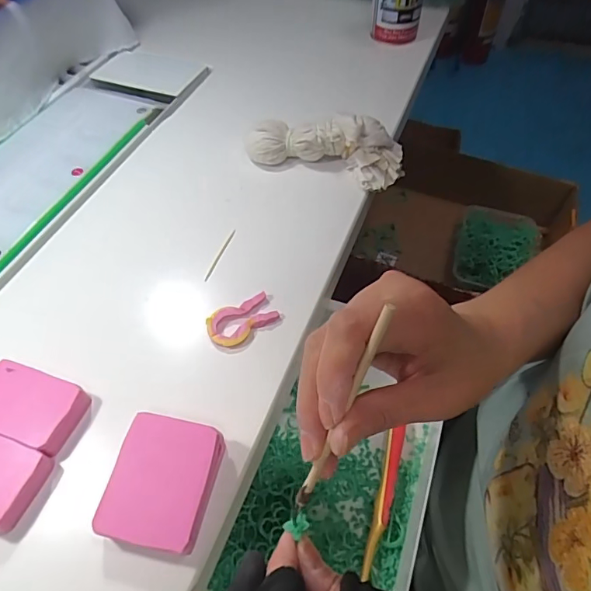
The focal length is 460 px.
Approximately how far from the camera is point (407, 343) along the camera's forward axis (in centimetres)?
19.4

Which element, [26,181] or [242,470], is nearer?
[242,470]

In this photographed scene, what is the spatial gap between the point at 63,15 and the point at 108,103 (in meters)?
0.109

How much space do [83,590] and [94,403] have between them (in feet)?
0.373

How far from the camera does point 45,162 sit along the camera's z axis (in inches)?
18.75

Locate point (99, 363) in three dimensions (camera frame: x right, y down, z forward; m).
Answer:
(-0.272, 0.095, 0.654)

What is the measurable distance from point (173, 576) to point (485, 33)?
6.951 feet

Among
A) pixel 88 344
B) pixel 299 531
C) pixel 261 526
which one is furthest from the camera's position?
pixel 88 344

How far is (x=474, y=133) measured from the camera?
5.190 ft

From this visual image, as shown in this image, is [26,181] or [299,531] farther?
[26,181]

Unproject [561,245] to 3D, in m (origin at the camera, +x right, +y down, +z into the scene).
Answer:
(0.197, -0.037, 0.337)

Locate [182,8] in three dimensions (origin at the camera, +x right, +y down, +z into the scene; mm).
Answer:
(-194, -493, 792)

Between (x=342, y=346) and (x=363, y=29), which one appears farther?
(x=363, y=29)

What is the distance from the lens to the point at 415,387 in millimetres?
211

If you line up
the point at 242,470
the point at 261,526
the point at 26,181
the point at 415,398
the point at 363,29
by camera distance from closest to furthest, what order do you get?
1. the point at 415,398
2. the point at 242,470
3. the point at 261,526
4. the point at 26,181
5. the point at 363,29

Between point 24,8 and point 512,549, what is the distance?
2.132 ft

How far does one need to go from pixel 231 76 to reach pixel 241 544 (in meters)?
0.979

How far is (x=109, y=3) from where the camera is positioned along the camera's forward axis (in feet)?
1.903

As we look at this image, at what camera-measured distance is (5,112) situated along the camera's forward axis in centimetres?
50.6

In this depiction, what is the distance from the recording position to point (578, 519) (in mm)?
218

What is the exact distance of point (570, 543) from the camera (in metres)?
0.217

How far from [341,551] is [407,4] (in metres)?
0.614

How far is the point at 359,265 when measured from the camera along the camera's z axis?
0.632m
